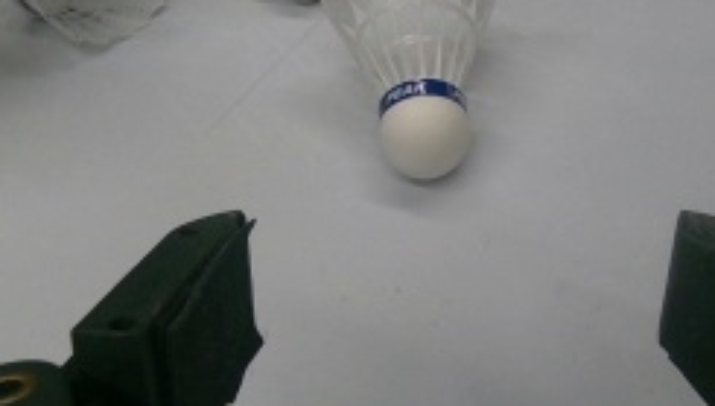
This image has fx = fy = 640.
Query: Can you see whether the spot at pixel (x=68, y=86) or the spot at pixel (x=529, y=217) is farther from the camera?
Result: the spot at pixel (x=68, y=86)
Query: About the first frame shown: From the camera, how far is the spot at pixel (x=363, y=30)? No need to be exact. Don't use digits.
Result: nineteen centimetres
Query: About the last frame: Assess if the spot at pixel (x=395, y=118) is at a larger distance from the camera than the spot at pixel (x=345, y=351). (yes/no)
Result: yes
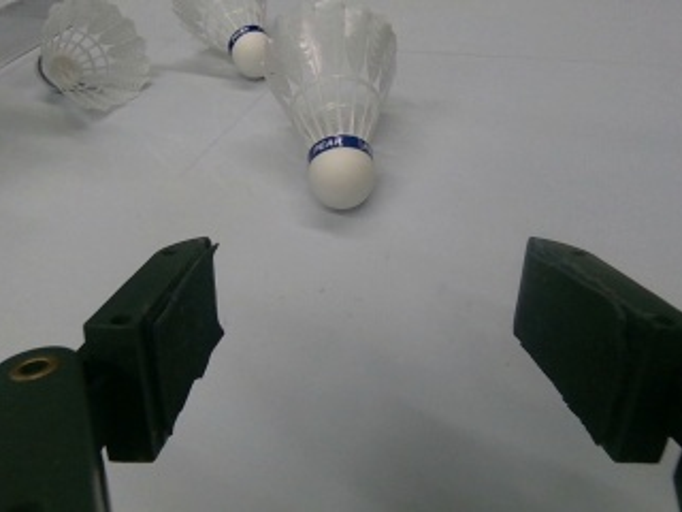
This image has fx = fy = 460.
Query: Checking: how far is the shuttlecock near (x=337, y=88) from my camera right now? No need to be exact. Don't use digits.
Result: eighteen centimetres
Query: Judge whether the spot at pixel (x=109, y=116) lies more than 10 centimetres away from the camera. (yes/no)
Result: yes
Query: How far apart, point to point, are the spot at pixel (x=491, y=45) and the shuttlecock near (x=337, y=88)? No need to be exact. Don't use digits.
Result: thirteen centimetres
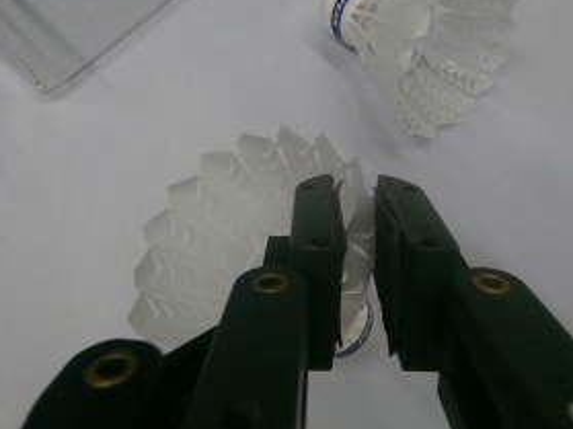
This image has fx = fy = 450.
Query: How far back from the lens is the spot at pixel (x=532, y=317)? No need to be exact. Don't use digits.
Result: six centimetres
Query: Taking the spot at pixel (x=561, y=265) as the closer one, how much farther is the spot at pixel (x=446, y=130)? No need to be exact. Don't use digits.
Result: three centimetres
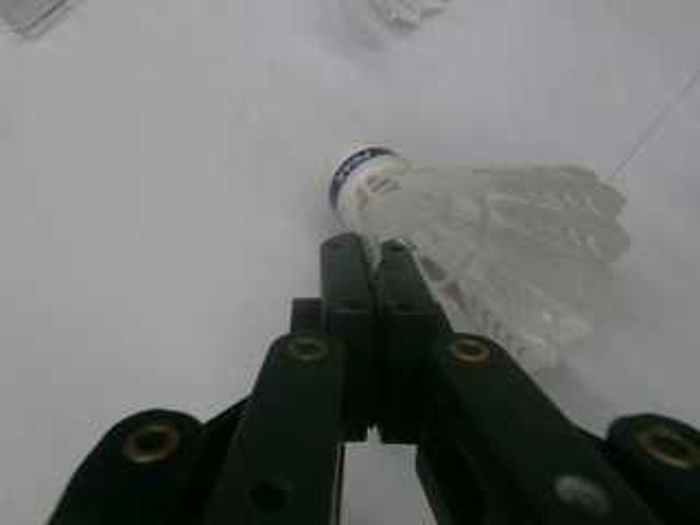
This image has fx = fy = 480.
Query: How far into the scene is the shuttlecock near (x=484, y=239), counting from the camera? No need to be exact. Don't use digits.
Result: thirteen centimetres
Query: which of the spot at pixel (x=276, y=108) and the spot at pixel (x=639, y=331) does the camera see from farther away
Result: the spot at pixel (x=276, y=108)
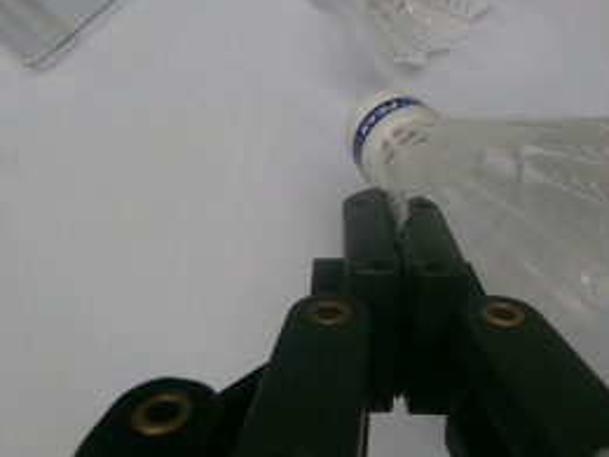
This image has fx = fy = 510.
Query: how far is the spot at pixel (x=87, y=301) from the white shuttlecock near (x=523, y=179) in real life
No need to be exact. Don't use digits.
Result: sixteen centimetres
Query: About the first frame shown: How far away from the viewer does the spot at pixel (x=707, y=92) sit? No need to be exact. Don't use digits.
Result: nineteen centimetres
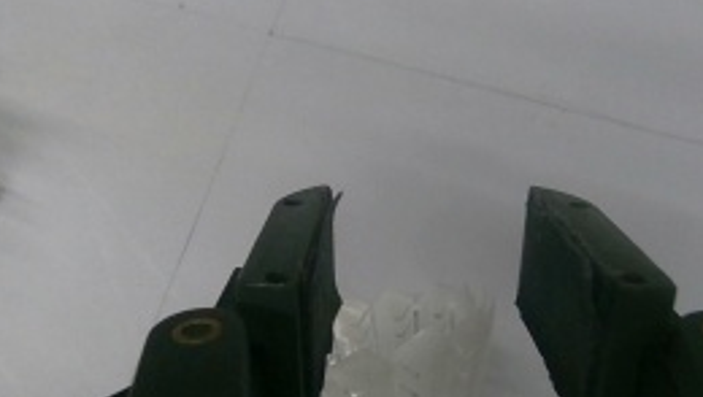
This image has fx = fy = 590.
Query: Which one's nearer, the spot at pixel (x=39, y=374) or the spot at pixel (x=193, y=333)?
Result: the spot at pixel (x=193, y=333)
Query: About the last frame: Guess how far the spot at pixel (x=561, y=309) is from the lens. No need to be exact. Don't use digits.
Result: nine centimetres
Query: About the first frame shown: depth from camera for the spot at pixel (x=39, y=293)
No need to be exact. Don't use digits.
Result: nineteen centimetres
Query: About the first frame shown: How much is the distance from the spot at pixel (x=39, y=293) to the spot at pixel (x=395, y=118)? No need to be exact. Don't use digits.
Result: twelve centimetres
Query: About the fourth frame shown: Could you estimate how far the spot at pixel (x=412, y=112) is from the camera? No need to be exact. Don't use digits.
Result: seventeen centimetres
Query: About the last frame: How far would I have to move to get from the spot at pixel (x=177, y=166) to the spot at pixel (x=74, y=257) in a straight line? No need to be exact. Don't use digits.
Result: four centimetres
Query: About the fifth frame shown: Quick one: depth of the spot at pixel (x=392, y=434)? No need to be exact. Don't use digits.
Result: fourteen centimetres
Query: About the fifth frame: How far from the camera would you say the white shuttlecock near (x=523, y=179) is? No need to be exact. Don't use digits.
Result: thirteen centimetres
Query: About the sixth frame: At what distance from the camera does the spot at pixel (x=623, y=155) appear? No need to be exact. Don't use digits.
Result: sixteen centimetres
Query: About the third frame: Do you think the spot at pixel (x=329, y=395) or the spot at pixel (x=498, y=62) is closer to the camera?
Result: the spot at pixel (x=329, y=395)
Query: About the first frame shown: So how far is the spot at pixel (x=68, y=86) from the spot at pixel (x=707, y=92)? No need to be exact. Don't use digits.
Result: twenty-five centimetres
